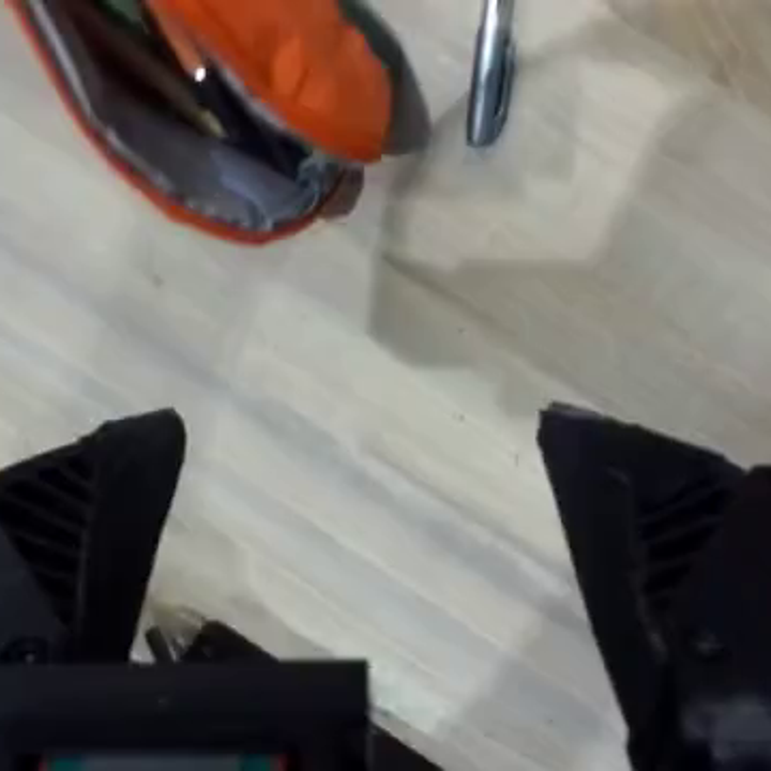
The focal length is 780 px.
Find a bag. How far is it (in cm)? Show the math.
Position in the image: (230, 73)
Opposite edges: (76, 122), (388, 122)
Size in pixels = 388 − 76 = 312 px
True size ≈ 11.2 cm
Depth = focal length × true size / size in pixels = 780 × 11.2 / 312 = 28.0 cm
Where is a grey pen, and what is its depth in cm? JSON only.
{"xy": [491, 76], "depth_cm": 31.4}
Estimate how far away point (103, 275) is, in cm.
40.5
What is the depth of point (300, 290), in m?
0.380
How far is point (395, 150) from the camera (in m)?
0.344
